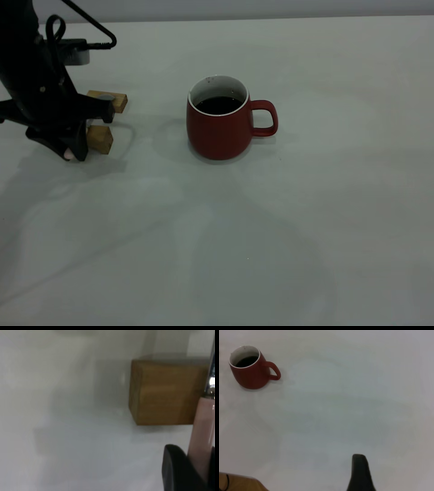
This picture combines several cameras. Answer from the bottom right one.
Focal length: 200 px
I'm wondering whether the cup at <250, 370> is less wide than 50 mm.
No.

